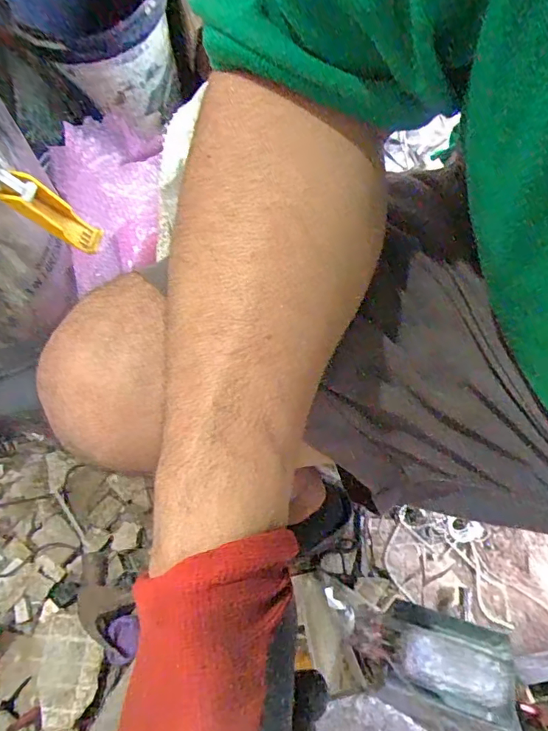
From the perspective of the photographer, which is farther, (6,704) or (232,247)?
(6,704)

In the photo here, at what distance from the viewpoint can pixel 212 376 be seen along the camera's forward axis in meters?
0.19

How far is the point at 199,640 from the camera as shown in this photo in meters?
0.16

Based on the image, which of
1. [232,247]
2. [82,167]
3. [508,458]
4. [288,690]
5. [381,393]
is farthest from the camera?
[82,167]

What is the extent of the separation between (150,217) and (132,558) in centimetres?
47.8

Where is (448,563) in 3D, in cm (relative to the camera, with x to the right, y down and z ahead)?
(25.0, 28.4, 68.1)

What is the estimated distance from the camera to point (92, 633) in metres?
0.61

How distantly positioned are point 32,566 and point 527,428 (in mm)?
661

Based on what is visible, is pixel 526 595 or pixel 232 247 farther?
pixel 526 595

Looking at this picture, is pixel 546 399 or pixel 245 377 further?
pixel 546 399

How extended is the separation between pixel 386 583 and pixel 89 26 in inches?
33.45

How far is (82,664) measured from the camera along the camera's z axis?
615mm

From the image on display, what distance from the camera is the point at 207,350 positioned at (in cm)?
19.9

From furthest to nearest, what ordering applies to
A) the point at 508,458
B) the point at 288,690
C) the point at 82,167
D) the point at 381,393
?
the point at 82,167
the point at 508,458
the point at 381,393
the point at 288,690

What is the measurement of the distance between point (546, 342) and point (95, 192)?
0.54m

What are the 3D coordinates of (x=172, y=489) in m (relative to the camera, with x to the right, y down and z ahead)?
(-0.038, 0.047, 0.181)

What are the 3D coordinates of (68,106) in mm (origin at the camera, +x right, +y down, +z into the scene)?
(-316, -398, 754)

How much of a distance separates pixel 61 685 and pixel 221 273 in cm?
64.0

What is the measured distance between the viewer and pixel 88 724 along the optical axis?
1.944 ft

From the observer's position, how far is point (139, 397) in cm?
24.4

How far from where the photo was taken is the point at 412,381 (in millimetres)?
295

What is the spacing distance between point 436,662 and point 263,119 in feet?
1.36

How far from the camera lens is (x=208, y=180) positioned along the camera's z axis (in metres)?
0.22
